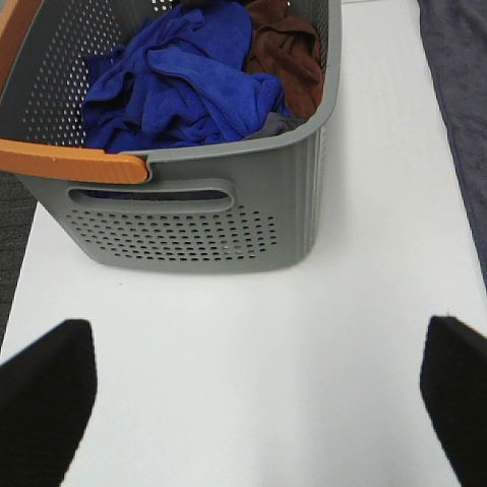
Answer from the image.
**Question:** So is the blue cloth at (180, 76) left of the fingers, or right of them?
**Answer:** left

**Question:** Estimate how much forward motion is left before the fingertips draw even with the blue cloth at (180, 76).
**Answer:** around 400 millimeters

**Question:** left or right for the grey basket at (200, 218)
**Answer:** left

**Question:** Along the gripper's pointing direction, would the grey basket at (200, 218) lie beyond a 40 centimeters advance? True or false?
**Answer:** false

